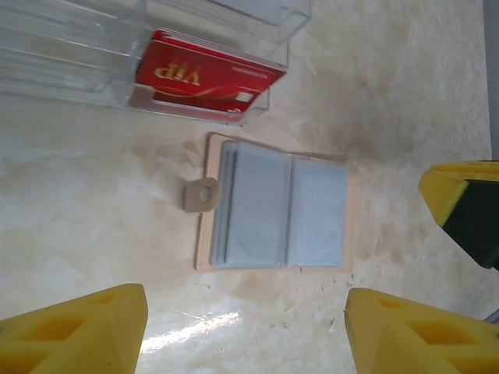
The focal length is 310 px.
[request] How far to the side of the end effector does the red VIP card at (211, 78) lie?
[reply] Left by 2.3 centimetres
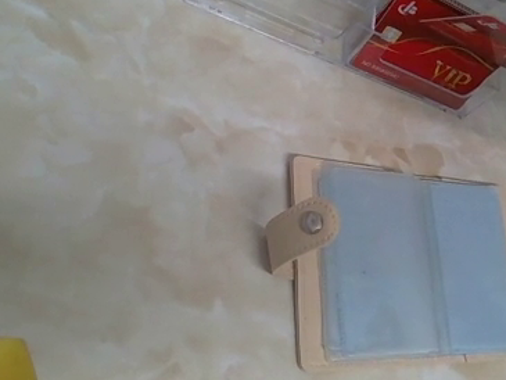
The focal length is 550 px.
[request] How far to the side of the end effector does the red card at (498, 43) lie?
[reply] Right by 11.2 centimetres
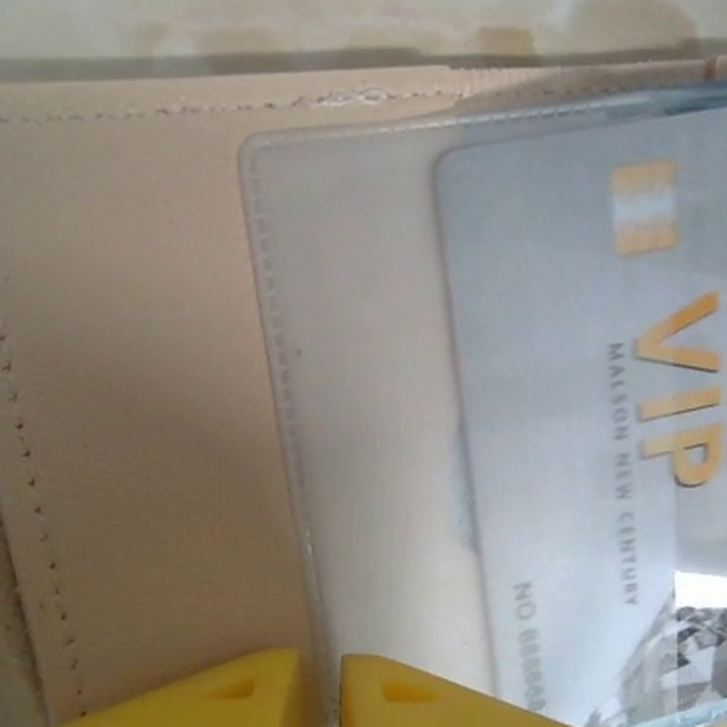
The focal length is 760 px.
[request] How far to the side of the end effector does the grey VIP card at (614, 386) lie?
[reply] Right by 3.9 centimetres
